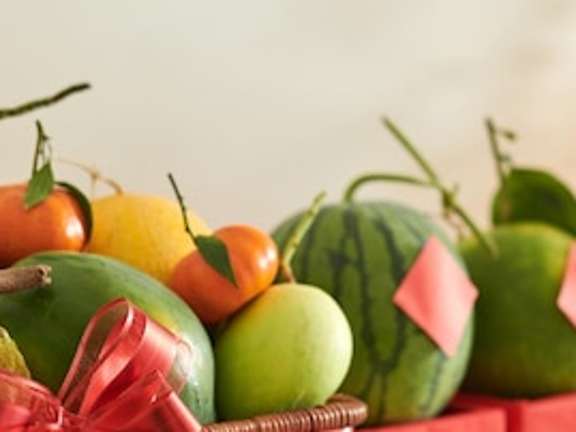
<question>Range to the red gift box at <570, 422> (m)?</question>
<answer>1.386 metres.</answer>
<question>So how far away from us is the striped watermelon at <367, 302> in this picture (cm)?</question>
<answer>127.6 centimetres.</answer>
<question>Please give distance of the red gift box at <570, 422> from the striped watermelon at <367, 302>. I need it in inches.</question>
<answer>8.1 inches.</answer>
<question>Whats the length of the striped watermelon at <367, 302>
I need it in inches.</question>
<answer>6.1 inches.</answer>
